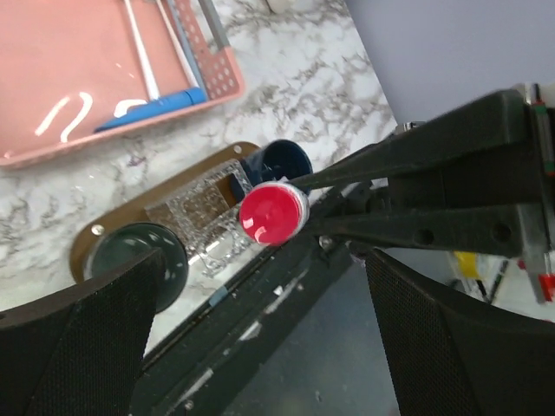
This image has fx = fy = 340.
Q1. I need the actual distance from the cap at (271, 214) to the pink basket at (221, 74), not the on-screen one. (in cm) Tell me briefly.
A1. Around 36.7 cm.

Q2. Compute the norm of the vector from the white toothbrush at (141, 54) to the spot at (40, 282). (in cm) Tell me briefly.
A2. Somewhere around 30.2 cm.

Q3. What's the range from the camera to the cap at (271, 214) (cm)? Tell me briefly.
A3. Close to 15.2 cm.

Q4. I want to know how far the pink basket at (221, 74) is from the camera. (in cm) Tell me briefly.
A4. Roughly 45.8 cm from the viewpoint.

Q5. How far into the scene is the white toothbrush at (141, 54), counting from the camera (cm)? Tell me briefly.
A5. 43.8 cm, roughly.

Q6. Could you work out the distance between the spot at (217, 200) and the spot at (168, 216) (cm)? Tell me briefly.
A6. Close to 7.6 cm.

